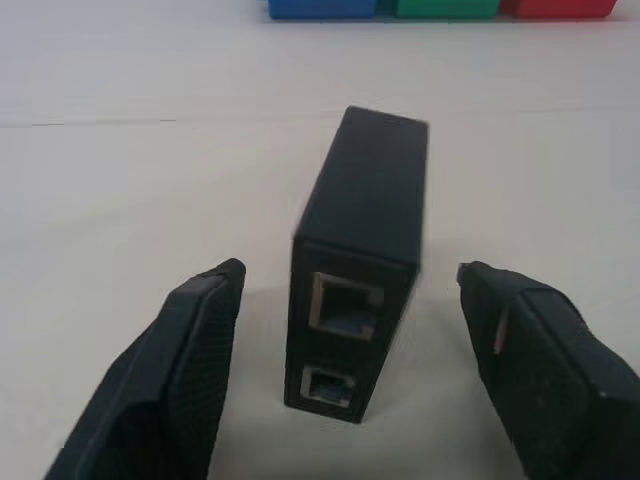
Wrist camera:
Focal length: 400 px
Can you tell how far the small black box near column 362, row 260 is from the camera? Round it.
approx. 0.06 metres
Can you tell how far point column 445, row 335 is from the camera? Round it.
approx. 0.10 metres
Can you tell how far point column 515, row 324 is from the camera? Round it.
approx. 0.07 metres
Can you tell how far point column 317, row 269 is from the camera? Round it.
approx. 0.07 metres
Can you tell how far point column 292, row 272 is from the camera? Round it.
approx. 0.07 metres
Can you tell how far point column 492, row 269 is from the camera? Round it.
approx. 0.09 metres
